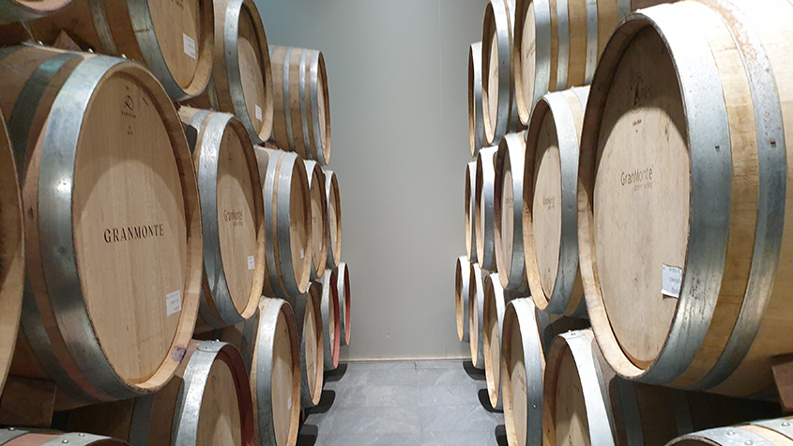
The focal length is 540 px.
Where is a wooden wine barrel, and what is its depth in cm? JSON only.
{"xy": [553, 203], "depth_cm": 142.3}
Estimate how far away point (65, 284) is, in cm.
80.1
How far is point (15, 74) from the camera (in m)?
0.83
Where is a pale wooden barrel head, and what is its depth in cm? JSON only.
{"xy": [641, 195], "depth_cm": 94.8}
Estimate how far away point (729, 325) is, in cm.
75.2
